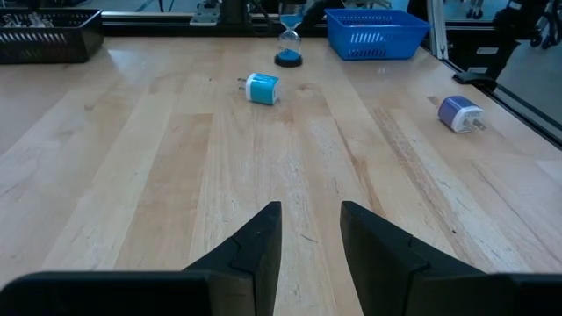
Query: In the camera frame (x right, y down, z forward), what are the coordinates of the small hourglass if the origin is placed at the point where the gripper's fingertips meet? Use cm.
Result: [0.1, -21.3, 32.4]
